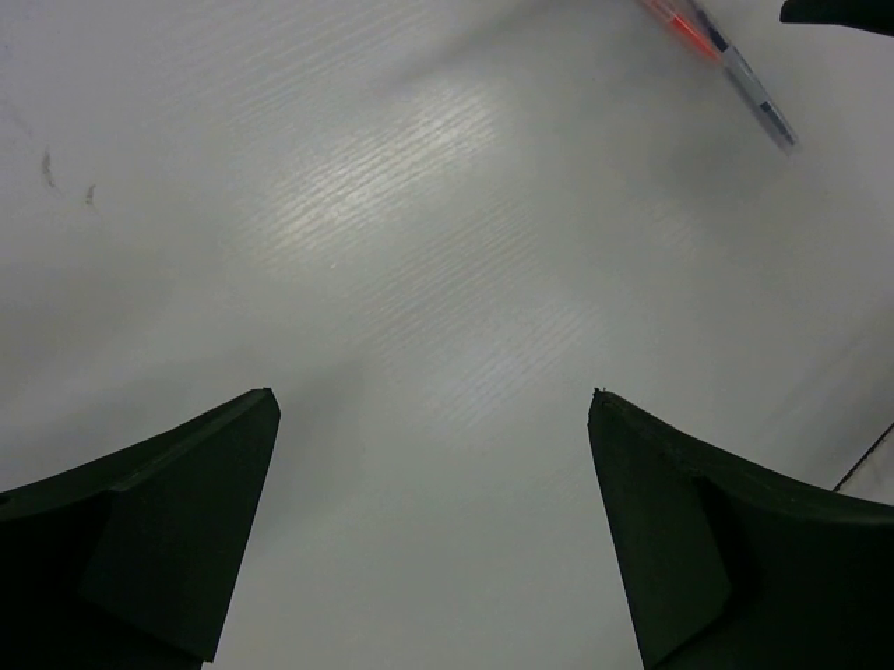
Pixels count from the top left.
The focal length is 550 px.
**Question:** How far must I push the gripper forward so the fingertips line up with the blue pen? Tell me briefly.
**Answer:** Approx. 0.281 meters.

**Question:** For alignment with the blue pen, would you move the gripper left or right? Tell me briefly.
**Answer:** Right, judging by the image.

